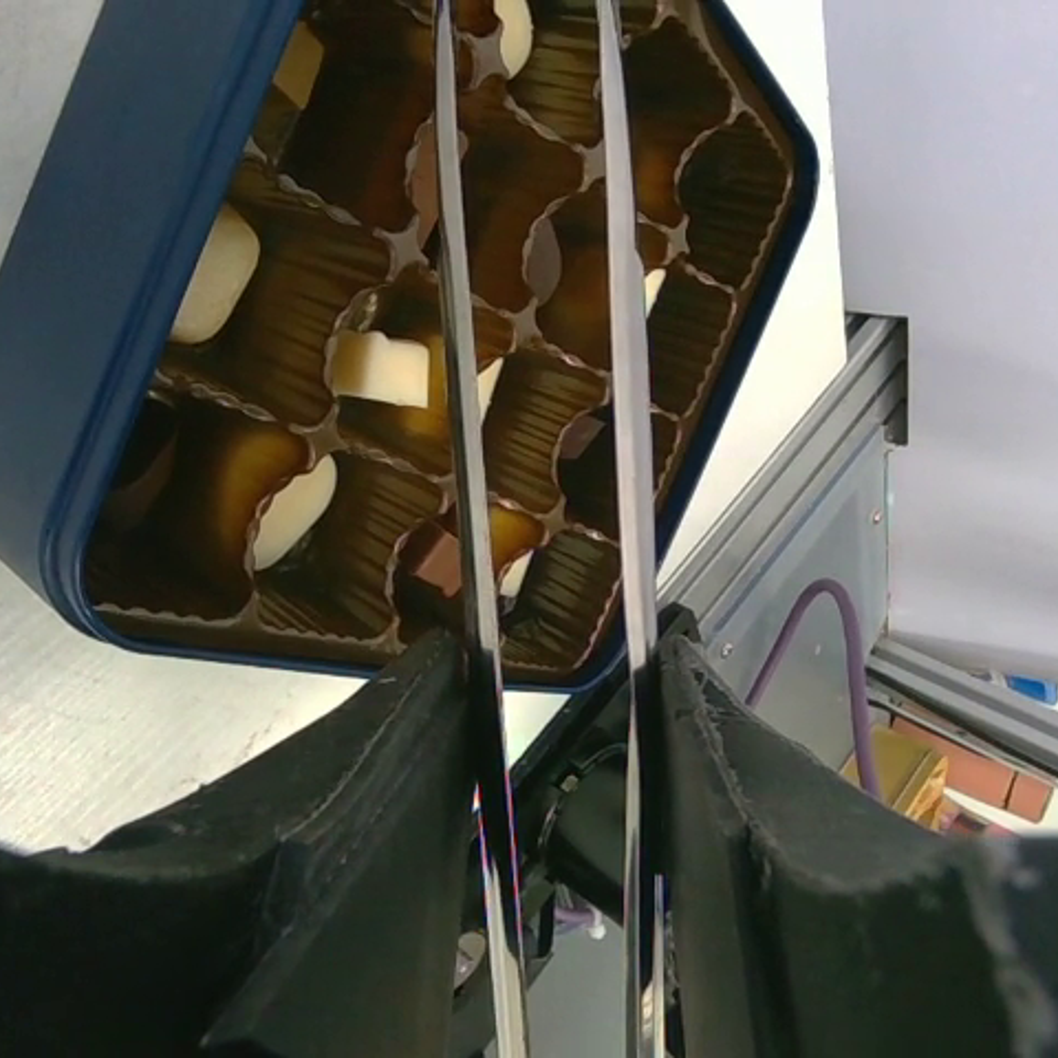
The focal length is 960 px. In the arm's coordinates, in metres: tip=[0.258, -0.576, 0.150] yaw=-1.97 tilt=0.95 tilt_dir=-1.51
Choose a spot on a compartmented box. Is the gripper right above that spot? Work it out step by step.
Compartmented box: at (190, 439)
Where the gripper would land: (207, 471)
Gap right in the picture ≈ 0.000 m
Gap up in the picture ≈ 0.007 m
Picture right, in the arm's axes = (cos(yaw), sin(yaw)) = (cos(-1.97), sin(-1.97)) = (-0.389, -0.921)
Picture up, in the arm's axes = (-sin(yaw), cos(yaw)) = (0.921, -0.389)
Move = gap right · picture right + gap up · picture up = 0.000 · (-0.389, -0.921) + 0.007 · (0.921, -0.389) = (0.006, -0.003) m
Target = tip + move = (0.258, -0.576) + (0.006, -0.003) = (0.264, -0.579) m
Length of the move = √(0.006² + (-0.003)²) = 0.007 m
Lined up (within 0.02 m)? 0.007 < 0.02, so yes
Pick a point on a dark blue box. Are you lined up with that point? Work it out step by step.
Dark blue box: at (146, 148)
Where the gripper would land: (207, 471)
Gap right in the picture ≈ -0.005 m
Gap up in the picture ≈ 0.068 m
Picture right, in the arm's axes = (cos(yaw), sin(yaw)) = (cos(-1.97), sin(-1.97)) = (-0.389, -0.921)
Picture up, in the arm's axes = (-sin(yaw), cos(yaw)) = (0.921, -0.389)
Move = gap right · picture right + gap up · picture up = -0.005 · (-0.389, -0.921) + 0.068 · (0.921, -0.389) = (0.065, -0.022) m
Target = tip + move = (0.258, -0.576) + (0.065, -0.022) = (0.323, -0.598) m
Length of the move = √(0.065² + (-0.022)²) = 0.069 m
Lined up (within 0.02 m)? 0.069 ≥ 0.02, so no
